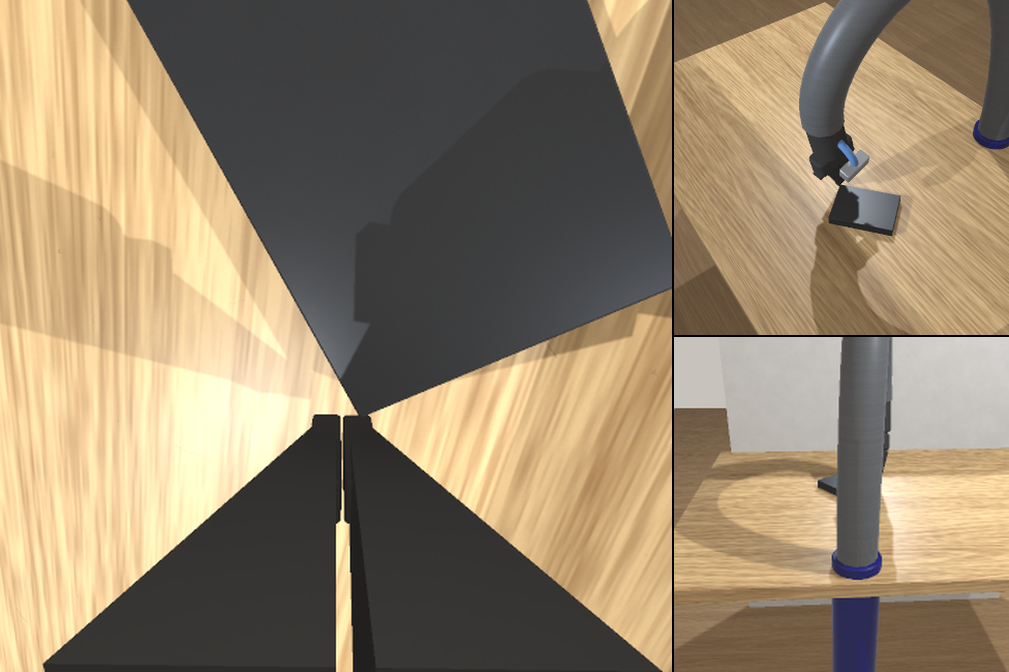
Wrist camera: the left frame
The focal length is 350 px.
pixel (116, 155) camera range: 11 cm
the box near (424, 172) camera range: 8 cm
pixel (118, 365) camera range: 14 cm
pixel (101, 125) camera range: 11 cm
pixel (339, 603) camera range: 15 cm
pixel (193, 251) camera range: 12 cm
